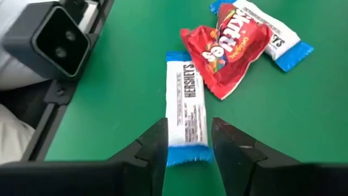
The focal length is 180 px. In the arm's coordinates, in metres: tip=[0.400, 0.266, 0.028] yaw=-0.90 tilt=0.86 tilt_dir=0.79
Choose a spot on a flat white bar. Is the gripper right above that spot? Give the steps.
Flat white bar: pixel (185, 103)
Spot straight below the gripper: (191, 134)
Error right in the picture ≈ -0.003 m
Error up in the picture ≈ 0.023 m
Picture right, in the arm's axes = (cos(yaw), sin(yaw)) = (cos(-0.90), sin(-0.90)) = (0.622, -0.783)
Picture up, in the arm's axes = (-sin(yaw), cos(yaw)) = (0.783, 0.622)
Move = error right × picture right + error up × picture up = -0.003 × (0.622, -0.783) + 0.023 × (0.783, 0.622) = (0.016, 0.017) m
Goal = tip + move = (0.400, 0.266) + (0.016, 0.017) = (0.416, 0.283) m
Length of the move = √(0.016² + 0.017²) = 0.023 m
Lined up (within 0.02 m)? 0.023 ≥ 0.02, so no
